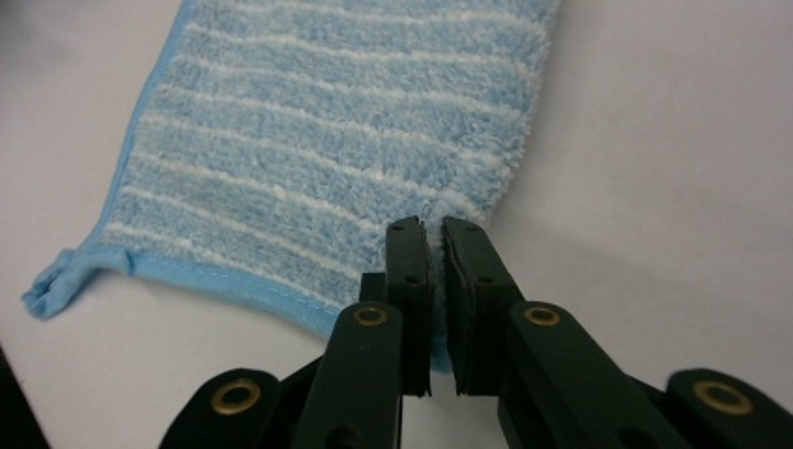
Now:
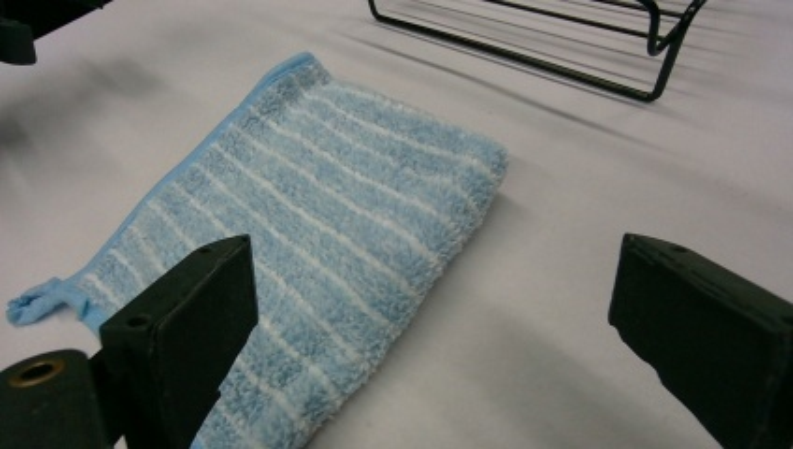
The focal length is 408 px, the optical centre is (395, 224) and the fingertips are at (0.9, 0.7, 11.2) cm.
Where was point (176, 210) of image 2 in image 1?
[185, 111]
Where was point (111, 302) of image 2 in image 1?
[158, 240]
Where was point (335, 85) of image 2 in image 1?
out of view
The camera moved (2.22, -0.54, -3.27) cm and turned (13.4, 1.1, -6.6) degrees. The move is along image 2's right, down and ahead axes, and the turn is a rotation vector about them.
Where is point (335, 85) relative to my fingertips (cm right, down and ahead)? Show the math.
In image 1: out of view, so can't triangulate
Depth by eye ≈ 21.2 cm
Right of the camera = (x − centre x) × depth / focal length = (335 − 395) × 21.2 / 408 = -3.1 cm
Down from the camera = (y − centre y) × depth / focal length = (85 − 224) × 21.2 / 408 = -7.2 cm
Offset = (right, down, depth) − fingertips = (-3.1, -7.2, 21.2) − (0.9, 0.7, 11.2) = (-4.0, -7.9, 10.0) cm
Would closing now pinch that exact spot? no
